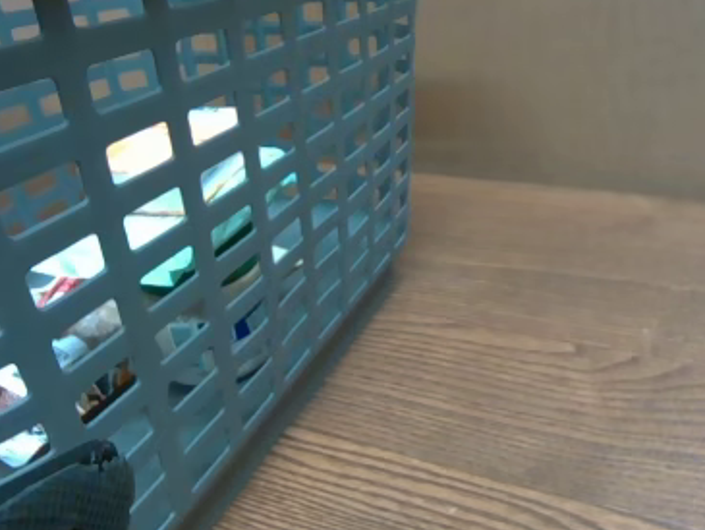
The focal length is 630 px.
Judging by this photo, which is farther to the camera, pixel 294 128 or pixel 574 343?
pixel 574 343

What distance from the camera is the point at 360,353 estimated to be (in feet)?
1.323

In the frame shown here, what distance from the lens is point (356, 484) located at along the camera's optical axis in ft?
1.024

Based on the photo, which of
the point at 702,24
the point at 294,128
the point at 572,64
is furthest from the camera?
the point at 572,64

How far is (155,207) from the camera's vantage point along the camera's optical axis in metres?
0.244

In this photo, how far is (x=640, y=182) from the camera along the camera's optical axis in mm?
570

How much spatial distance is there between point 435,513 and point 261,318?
125mm

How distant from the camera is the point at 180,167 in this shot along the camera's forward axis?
0.727 feet

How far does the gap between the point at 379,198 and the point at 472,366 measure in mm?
122

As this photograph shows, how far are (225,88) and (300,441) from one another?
0.194 metres

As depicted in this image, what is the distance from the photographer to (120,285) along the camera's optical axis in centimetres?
21.2

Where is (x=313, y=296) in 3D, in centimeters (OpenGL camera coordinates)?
(-1.9, -1.7, -34.9)

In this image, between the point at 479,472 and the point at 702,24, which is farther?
the point at 702,24

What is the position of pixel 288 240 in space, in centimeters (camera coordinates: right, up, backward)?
(-3.3, 1.3, -34.8)

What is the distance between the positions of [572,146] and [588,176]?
0.035 metres

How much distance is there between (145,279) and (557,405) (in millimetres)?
224

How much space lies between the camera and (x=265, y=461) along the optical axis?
0.335 meters

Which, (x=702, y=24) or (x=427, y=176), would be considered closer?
(x=702, y=24)

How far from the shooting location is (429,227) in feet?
1.794

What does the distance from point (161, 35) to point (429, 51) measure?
18.21 inches

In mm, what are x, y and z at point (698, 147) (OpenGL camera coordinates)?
(314, 107, -529)

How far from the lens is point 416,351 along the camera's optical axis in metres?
0.398

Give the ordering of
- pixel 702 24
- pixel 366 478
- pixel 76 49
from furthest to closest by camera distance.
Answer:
pixel 702 24
pixel 366 478
pixel 76 49
